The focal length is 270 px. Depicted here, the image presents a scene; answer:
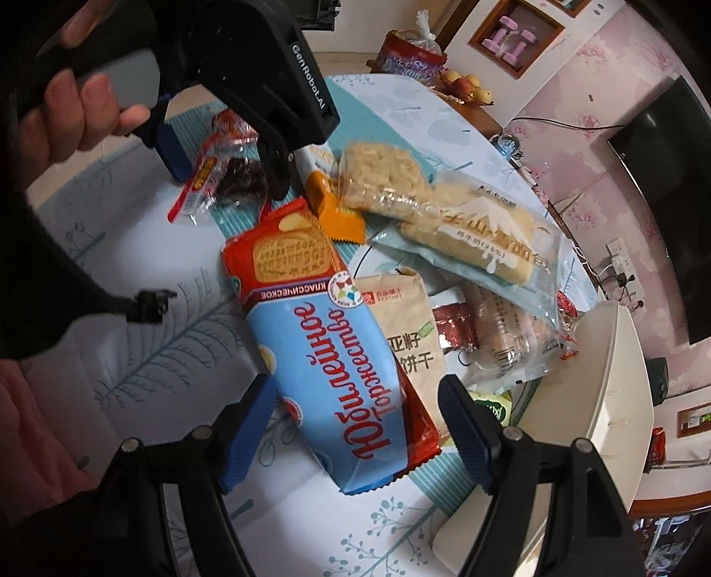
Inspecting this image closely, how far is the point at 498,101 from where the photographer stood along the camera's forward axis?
81.8 cm

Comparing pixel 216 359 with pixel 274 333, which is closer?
pixel 274 333

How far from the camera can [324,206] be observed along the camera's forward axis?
0.17 m

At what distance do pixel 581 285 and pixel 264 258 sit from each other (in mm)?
451

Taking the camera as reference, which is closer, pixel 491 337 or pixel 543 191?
pixel 491 337

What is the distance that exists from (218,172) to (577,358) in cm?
34.2

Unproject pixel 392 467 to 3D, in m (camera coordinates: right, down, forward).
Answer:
(0.018, 0.081, 0.119)

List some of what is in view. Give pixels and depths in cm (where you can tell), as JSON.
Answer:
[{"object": "dried fruit bag", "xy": [221, 177], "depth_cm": 16.8}, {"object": "cream rack", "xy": [591, 399]}, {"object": "long bread pack", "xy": [481, 235], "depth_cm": 17.9}, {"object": "blue-red biscuit pack", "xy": [329, 355], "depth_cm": 12.8}, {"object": "beige biscuit pack", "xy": [405, 328], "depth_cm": 17.4}]

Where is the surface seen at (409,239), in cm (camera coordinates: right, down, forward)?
(4.0, -4.9, 19.6)

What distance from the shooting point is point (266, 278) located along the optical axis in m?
0.14

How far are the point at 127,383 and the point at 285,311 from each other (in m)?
0.12

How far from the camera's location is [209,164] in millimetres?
167

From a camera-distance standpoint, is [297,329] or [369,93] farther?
[369,93]

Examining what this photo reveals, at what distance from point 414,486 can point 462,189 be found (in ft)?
0.82

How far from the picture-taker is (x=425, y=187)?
18.5cm

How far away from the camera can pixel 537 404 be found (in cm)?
19.1

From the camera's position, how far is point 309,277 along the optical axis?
0.447 ft

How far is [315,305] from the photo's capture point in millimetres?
133
